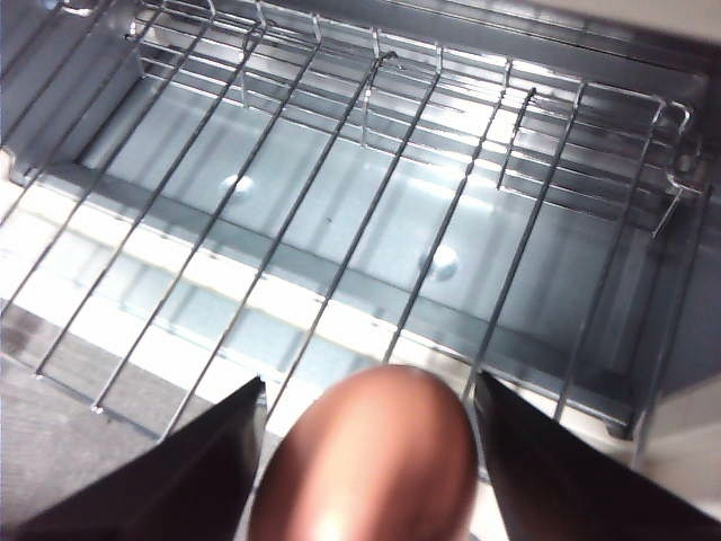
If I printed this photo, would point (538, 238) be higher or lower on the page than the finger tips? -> higher
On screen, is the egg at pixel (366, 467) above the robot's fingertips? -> no
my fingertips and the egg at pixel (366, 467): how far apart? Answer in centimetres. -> 3.0
